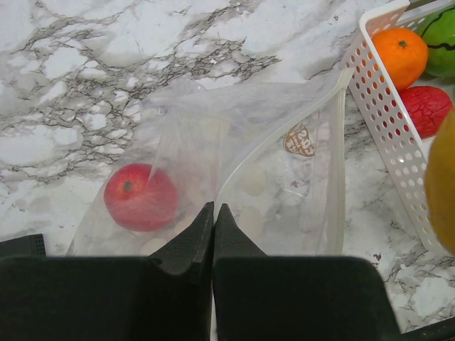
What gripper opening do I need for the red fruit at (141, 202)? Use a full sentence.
The estimated width of the red fruit at (141, 202) is 82 millimetres.
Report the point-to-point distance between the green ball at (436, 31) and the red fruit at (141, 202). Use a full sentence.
The actual distance between the green ball at (436, 31) and the red fruit at (141, 202) is close to 391 millimetres.
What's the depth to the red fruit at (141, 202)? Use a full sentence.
The range from the camera to the red fruit at (141, 202) is 318 millimetres.
